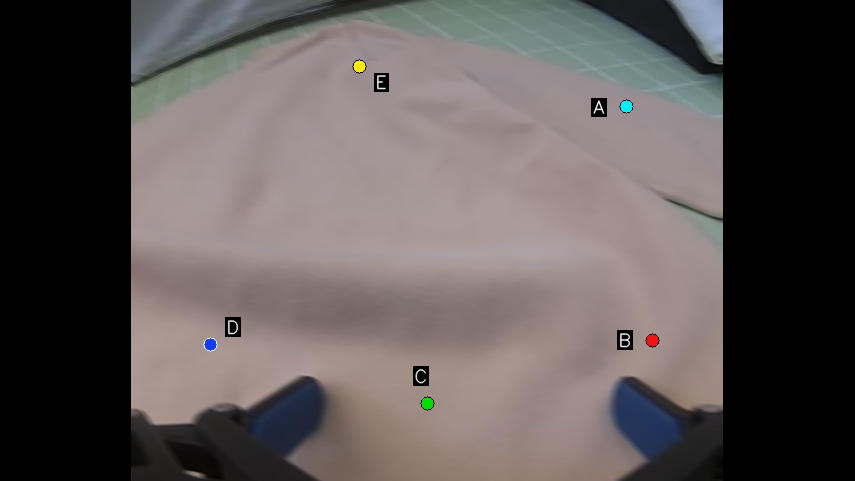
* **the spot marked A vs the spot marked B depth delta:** 0.131 m
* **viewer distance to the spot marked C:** 0.144 m
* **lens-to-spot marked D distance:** 0.164 m
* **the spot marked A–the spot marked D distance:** 0.287 m
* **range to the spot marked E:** 0.339 m
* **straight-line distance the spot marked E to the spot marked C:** 0.280 m
